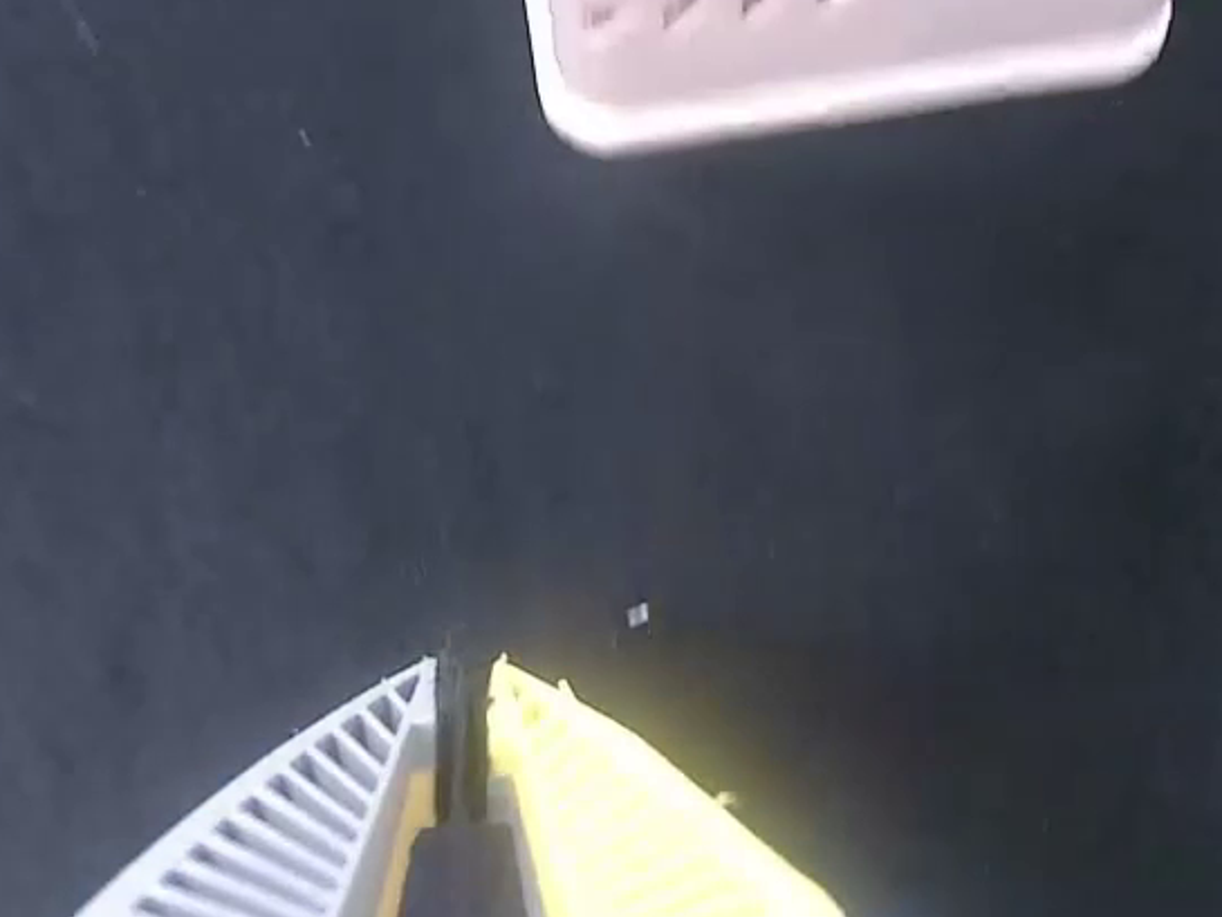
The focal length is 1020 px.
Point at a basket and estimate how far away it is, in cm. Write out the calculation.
Position in the image: (846, 75)
Edge pixels: (534, 70), (1144, 70)
Span in pixels = 1144 - 534 = 610 px
Physical span ≈ 13.7 cm
Depth = focal length * physical span / span in pixels = 1020 * 13.7 / 610 = 22.9 cm
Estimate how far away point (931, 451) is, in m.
0.202
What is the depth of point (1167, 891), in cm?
17.0
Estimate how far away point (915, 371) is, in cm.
20.9
